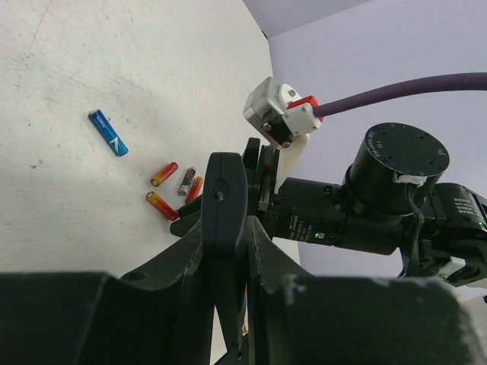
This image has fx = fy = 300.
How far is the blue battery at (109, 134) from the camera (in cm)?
24.8
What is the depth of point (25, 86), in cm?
20.3
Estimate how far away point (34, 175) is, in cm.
19.9
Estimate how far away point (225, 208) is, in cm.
8.5
